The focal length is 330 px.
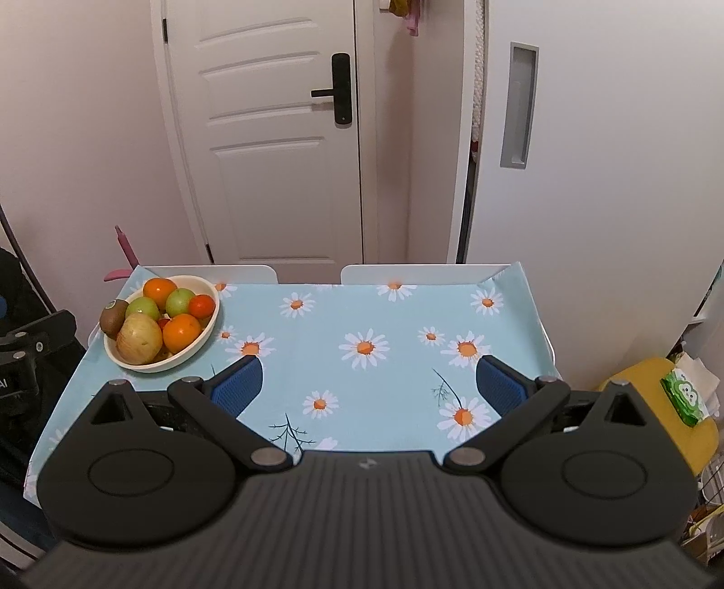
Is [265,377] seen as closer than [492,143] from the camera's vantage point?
Yes

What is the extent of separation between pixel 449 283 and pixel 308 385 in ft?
0.88

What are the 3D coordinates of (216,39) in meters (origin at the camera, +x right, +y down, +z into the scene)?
(-0.572, -0.909, 0.955)

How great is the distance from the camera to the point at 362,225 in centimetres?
144.3

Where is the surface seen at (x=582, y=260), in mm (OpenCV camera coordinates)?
(430, -35, 573)

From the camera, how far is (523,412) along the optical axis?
6.9 cm

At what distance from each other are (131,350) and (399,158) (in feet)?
3.77

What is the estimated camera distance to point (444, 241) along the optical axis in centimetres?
61.1

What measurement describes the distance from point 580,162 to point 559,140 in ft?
0.20

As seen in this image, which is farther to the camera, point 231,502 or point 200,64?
point 200,64

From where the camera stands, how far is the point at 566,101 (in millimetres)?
399

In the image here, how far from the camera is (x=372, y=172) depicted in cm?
129.3

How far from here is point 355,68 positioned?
1.04 metres

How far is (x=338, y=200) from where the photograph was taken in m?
1.37

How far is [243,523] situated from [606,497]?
0.194 ft

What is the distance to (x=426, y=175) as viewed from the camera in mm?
821

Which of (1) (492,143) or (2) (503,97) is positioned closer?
(2) (503,97)

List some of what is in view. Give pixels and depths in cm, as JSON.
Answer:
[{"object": "daisy tablecloth", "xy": [407, 317], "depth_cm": 46.8}]
